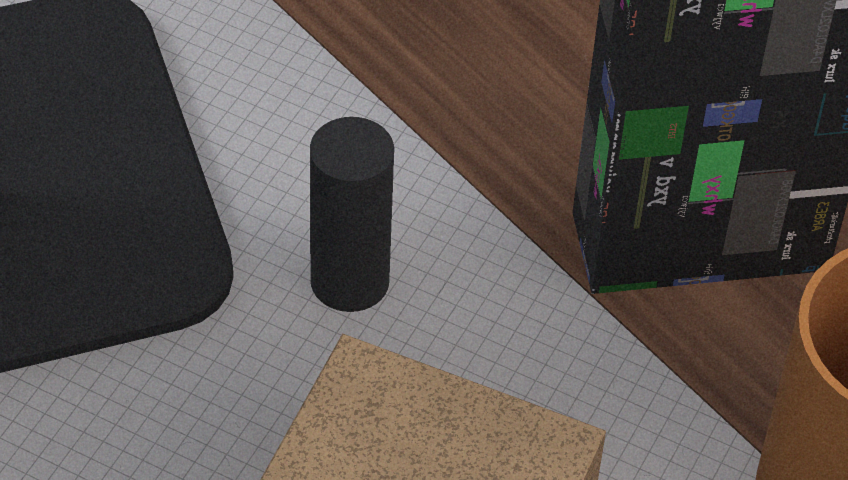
The point at (846,460) vs the point at (17,225), which is nearer the lens? Answer in JSON. Answer: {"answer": "point at (846,460)"}
What depth would a depth sensor at the camera report for the cylinder at (350,213)? Give it in mm. Roughly is fine. Answer in JSON. Answer: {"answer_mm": 841}
Can you tell if the point at (414,420) is closer to the camera than the point at (26,131)? Answer in JSON. Answer: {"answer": true}
